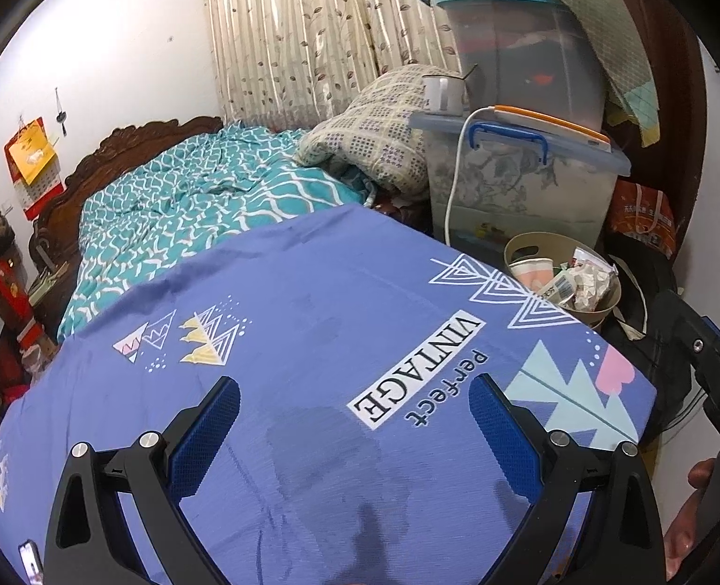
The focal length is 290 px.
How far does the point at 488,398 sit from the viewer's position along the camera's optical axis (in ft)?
0.309

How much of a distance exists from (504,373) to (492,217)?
1.346 ft

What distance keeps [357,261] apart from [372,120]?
439 mm

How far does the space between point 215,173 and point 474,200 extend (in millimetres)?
1097

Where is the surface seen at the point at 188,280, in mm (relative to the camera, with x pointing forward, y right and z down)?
(463, -315, -24)

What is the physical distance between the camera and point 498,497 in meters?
0.157

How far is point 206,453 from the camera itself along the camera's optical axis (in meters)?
0.074

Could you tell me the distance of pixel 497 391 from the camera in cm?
9.3

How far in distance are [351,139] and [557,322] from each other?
0.580 meters

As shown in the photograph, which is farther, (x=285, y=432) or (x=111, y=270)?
(x=111, y=270)

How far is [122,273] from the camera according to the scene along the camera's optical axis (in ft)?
1.925

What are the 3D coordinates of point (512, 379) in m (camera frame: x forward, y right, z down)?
(0.235, 0.144, 0.081)

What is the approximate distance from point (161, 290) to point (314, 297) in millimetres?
312

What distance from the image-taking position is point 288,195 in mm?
685

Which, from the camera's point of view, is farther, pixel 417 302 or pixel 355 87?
pixel 355 87

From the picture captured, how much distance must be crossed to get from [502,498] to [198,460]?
20.7cm

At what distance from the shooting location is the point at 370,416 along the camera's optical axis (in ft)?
0.761

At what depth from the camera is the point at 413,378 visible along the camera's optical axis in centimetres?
25.6

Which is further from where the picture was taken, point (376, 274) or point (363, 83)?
point (363, 83)

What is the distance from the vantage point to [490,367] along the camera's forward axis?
250 millimetres

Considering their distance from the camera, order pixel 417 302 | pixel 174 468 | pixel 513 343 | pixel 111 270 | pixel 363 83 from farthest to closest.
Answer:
pixel 363 83 > pixel 111 270 > pixel 417 302 > pixel 513 343 > pixel 174 468

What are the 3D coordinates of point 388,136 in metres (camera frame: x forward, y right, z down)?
(0.609, 0.068, -0.370)

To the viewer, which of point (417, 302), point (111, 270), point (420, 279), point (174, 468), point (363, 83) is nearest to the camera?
point (174, 468)
